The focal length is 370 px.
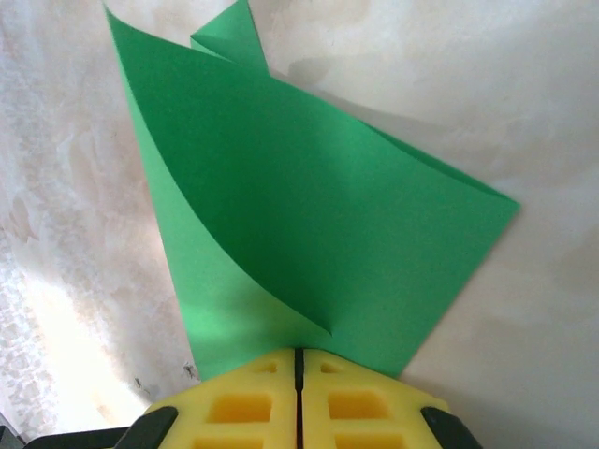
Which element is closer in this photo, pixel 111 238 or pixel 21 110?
pixel 111 238

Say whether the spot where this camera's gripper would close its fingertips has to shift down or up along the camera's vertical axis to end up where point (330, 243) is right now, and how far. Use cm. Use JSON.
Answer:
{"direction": "up", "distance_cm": 3.2}

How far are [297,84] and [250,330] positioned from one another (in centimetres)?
5.8

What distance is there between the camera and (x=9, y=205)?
8.83 inches

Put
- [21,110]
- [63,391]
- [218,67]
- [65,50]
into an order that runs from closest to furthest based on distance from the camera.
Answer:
1. [218,67]
2. [65,50]
3. [21,110]
4. [63,391]

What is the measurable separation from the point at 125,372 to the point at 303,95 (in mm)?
167

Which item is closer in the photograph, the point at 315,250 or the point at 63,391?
the point at 315,250

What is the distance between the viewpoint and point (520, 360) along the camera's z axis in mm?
61

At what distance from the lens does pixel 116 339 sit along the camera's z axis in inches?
6.79

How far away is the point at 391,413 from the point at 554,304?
0.031 metres

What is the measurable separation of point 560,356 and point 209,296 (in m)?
0.073

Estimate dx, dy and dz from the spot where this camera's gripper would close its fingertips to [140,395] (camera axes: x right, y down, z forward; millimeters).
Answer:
(-76, 44, 80)

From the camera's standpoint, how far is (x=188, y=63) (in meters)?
0.070

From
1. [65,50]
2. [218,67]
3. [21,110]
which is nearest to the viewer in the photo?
[218,67]

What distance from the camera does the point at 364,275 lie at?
7.4 centimetres

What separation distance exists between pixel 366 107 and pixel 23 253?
255mm

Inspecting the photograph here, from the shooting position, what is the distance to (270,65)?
0.249 feet

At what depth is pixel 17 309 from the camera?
0.290 m

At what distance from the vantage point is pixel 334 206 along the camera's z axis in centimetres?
7.2

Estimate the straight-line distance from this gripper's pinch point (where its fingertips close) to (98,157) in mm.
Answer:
105

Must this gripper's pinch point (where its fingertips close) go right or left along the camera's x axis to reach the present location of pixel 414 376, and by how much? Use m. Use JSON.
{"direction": "right", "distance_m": 0.023}

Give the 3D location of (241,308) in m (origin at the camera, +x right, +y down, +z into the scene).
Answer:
(-0.014, 0.019, 0.089)

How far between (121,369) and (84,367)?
0.184 feet

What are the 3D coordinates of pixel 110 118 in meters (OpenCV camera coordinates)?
(-0.063, -0.037, 0.122)

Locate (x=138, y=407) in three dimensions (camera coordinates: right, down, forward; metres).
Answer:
(-0.079, 0.088, 0.180)

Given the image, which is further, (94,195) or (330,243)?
(94,195)

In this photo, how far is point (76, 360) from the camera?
8.83 inches
